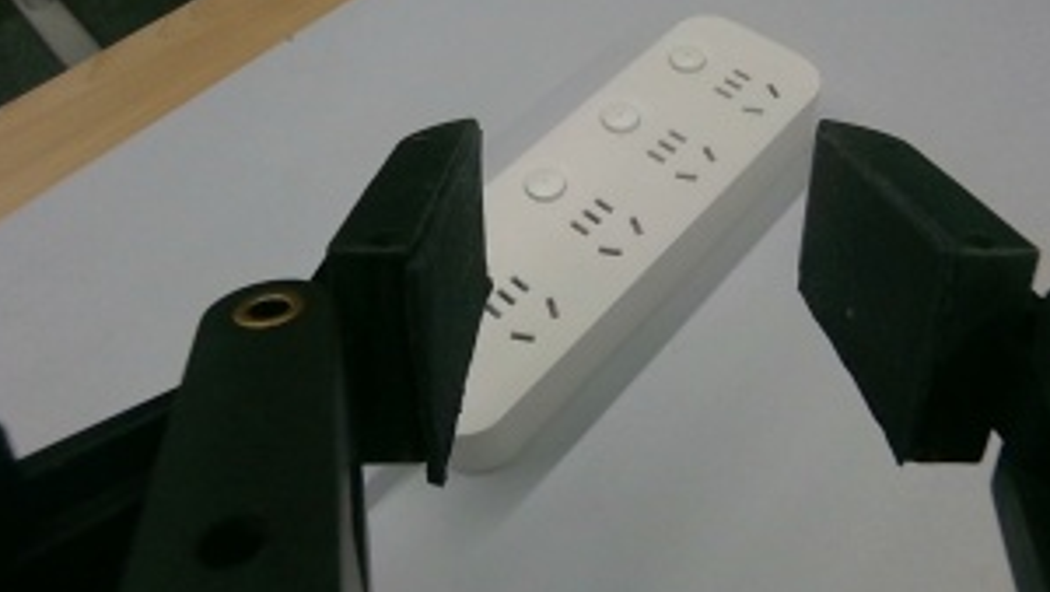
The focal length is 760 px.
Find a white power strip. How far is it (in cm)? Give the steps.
Location: (614, 204)
Edge pixels: (520, 158), (665, 296)
Span in pixels = sqrt((665 - 520)^2 + (296 - 158)^2) = 200 px
Actual span ≈ 7.4 cm
Distance = focal length * actual span / span in pixels = 760 * 7.4 / 200 = 28.1 cm
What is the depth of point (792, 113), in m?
0.293
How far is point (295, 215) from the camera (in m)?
0.317
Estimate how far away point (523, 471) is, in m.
0.248
